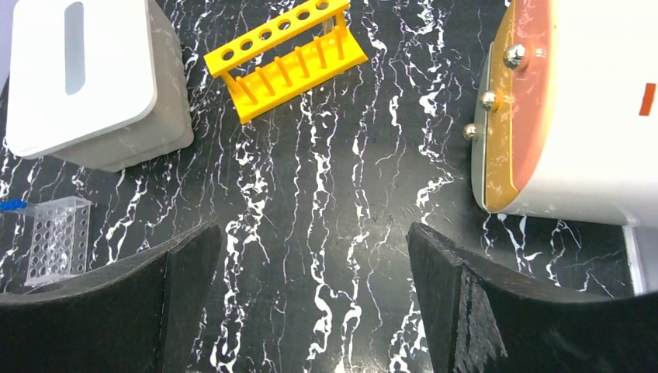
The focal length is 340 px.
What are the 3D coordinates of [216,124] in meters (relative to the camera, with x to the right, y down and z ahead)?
(-0.193, -0.112, 0.576)

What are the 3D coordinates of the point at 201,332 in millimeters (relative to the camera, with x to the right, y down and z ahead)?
(-184, 205, 479)

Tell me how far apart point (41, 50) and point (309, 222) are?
461mm

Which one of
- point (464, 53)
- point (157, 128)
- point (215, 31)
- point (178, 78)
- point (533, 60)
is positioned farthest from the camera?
point (215, 31)

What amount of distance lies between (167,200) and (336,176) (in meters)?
0.281

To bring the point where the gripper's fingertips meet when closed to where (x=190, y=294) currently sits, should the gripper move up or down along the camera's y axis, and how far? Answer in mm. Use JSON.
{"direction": "down", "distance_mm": 19}

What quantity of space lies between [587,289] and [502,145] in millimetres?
237

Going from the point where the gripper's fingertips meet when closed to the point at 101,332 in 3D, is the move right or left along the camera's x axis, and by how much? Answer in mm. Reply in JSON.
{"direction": "left", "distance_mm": 41}

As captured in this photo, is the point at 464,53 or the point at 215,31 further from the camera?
the point at 215,31

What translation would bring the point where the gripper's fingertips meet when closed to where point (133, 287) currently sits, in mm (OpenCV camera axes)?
(-41, 6, -67)

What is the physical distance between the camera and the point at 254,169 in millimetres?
538

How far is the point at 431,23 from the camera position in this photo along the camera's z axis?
0.557 m

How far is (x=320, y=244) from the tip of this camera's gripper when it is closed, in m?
0.341

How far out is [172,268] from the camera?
0.339 ft

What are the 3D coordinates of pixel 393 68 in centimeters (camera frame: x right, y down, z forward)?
(10.4, -19.7, 54.5)

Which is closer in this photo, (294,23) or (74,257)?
(294,23)

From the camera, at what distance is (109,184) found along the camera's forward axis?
58.1 cm

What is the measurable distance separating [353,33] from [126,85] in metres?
0.364

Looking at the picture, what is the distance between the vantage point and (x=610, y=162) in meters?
0.243

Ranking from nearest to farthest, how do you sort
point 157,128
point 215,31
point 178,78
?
1. point 157,128
2. point 178,78
3. point 215,31

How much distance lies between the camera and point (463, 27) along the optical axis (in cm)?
54.4

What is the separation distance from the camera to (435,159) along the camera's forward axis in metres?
0.489

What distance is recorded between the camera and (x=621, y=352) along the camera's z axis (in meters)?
0.046

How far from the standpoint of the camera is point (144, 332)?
0.087 meters

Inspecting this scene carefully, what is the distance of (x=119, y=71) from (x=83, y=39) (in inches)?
3.76

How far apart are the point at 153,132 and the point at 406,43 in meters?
0.421

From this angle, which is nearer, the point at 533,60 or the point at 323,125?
the point at 533,60
